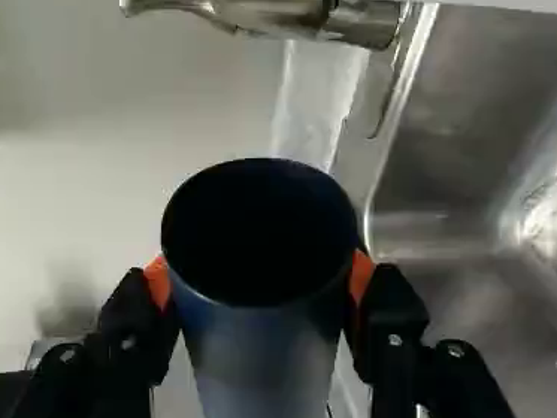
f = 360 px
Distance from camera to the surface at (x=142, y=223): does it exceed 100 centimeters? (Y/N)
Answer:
N
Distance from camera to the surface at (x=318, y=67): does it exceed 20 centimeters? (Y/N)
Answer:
Y
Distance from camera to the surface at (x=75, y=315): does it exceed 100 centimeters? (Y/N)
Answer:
N
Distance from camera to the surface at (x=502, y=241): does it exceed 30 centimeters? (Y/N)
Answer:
Y
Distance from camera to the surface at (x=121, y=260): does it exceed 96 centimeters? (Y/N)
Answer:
N
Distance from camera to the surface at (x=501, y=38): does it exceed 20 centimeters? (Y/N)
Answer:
Y
